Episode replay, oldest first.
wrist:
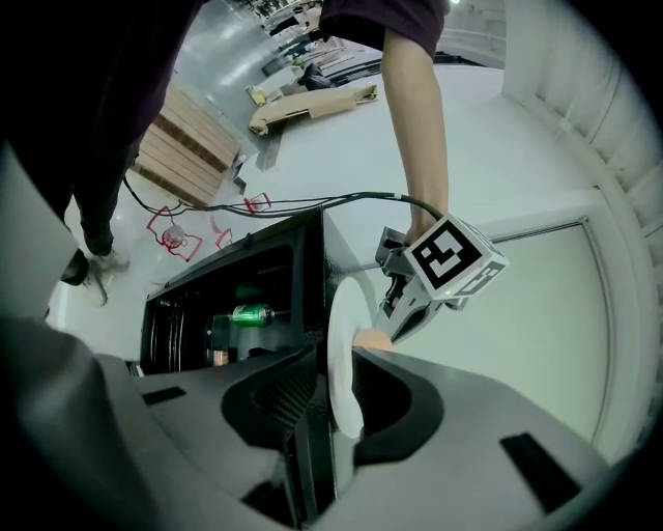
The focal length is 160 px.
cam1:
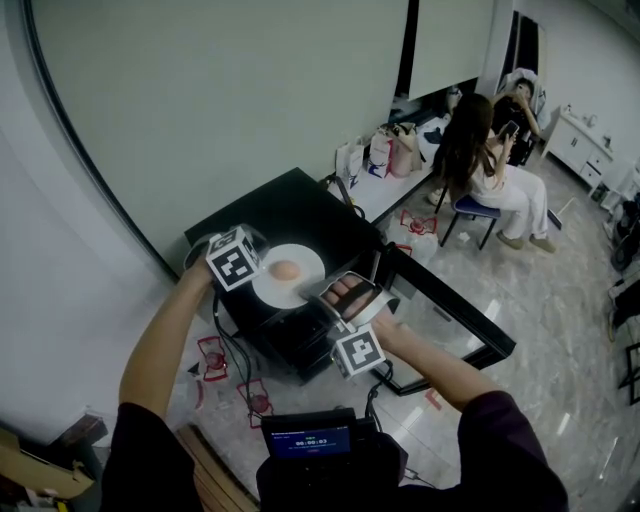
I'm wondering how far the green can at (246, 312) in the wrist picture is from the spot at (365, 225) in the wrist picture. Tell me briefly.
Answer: I'd say 23.7 inches.
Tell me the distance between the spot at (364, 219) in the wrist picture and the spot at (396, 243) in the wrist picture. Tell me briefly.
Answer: It comes to 20.6 inches.
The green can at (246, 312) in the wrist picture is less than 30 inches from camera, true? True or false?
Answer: true
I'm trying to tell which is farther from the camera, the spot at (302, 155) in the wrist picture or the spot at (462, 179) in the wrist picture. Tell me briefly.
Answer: Probably the spot at (302, 155) in the wrist picture.
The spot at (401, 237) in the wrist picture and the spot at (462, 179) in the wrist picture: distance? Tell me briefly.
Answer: Looks like 27.8 inches.
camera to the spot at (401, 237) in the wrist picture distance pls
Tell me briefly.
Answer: Maybe 9.5 inches.
